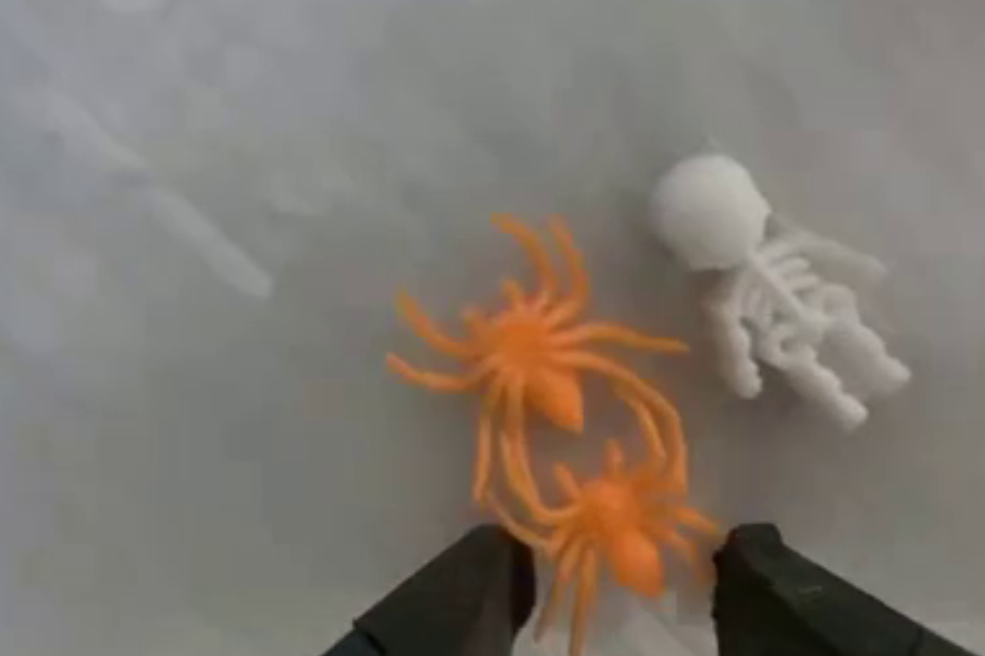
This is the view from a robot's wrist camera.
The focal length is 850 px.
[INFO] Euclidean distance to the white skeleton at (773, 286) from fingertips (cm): 4
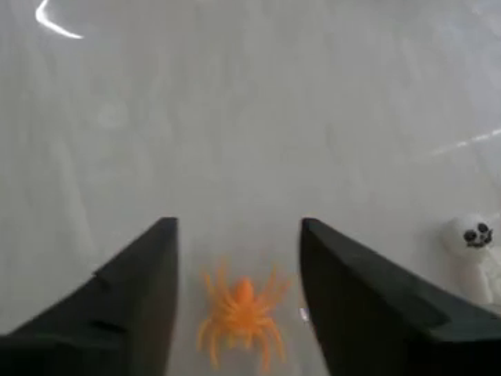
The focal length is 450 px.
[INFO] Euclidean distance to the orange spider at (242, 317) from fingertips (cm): 3
